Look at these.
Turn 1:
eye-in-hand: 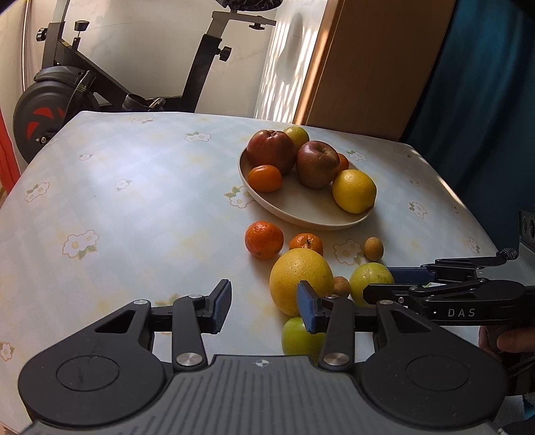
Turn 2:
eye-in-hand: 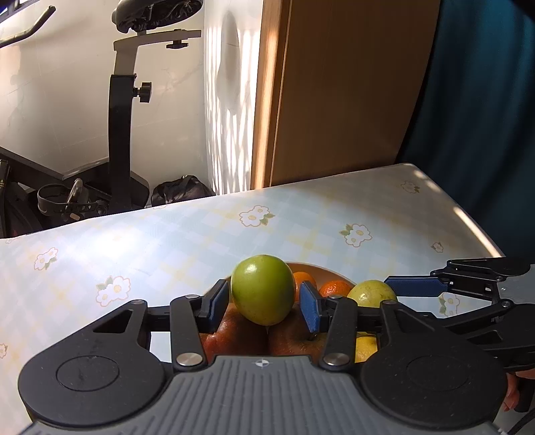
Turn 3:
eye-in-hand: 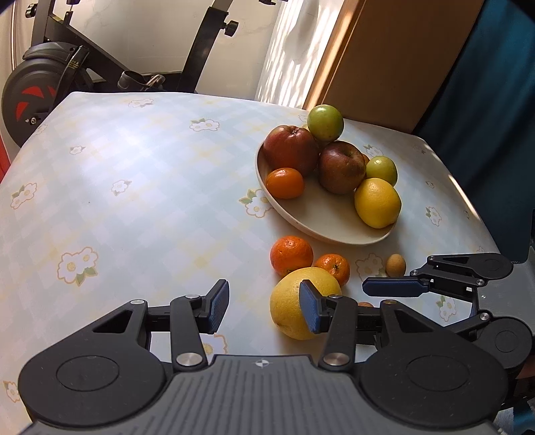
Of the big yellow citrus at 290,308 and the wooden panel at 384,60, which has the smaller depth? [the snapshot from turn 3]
big yellow citrus
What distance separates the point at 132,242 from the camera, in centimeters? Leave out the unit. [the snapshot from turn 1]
23.4
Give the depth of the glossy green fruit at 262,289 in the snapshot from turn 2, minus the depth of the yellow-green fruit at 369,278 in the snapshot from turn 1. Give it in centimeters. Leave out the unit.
-6.3
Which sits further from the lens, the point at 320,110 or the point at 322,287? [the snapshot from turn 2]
point at 320,110
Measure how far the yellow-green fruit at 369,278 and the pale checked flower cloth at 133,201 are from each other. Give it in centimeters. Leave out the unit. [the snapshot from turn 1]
27.0
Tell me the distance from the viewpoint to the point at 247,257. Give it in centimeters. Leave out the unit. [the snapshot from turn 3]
23.5
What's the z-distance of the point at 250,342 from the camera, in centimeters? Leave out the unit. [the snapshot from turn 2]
16.5
